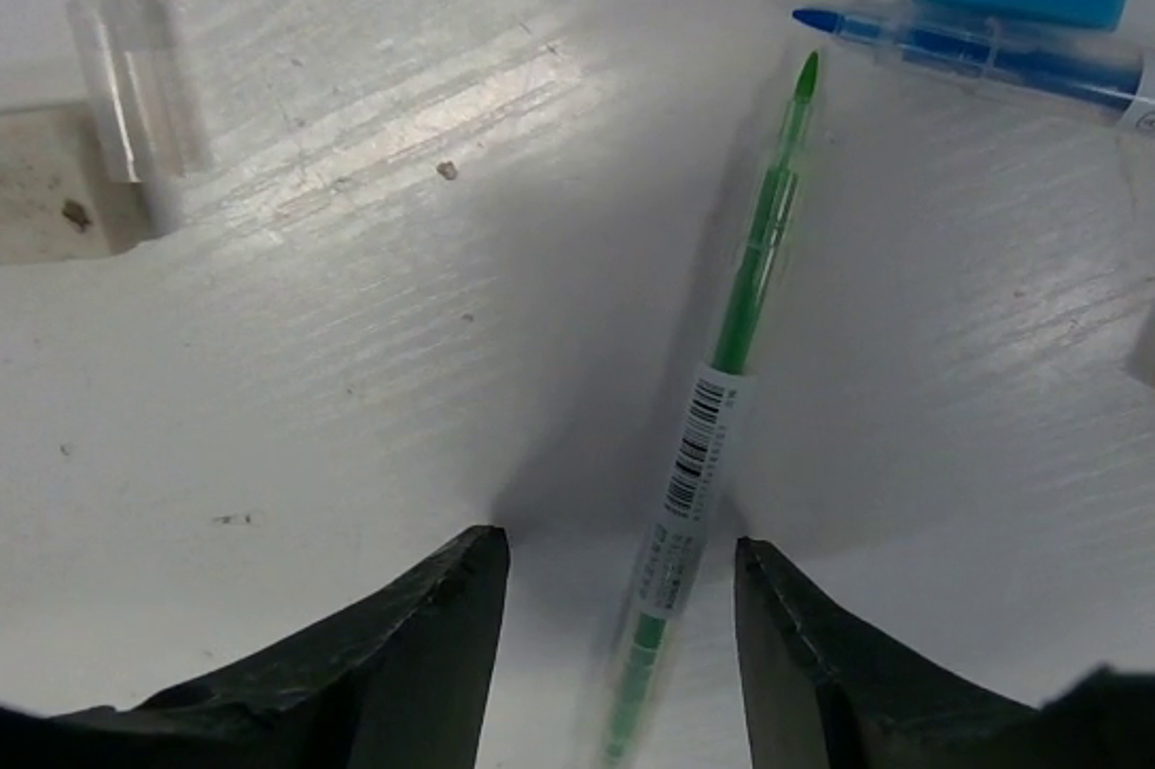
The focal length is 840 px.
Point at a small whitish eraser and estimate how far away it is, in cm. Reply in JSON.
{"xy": [47, 202], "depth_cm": 11.7}
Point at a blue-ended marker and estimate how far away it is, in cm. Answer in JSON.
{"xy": [1098, 79], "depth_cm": 11.4}
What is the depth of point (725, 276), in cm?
13.0
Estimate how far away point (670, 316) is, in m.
0.13
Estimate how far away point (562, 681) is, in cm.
16.7
